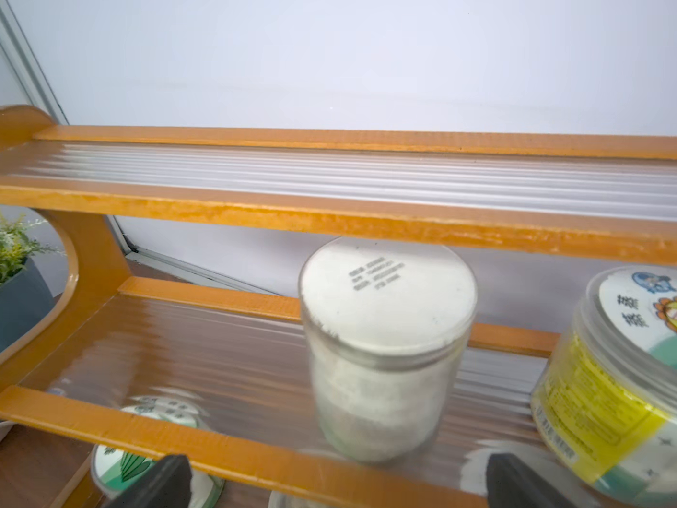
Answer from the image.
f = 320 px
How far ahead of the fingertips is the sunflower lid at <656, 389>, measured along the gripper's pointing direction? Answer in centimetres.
3.7 centimetres
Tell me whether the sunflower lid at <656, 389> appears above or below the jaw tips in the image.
above
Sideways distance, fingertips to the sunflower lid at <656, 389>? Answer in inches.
5.3 inches right
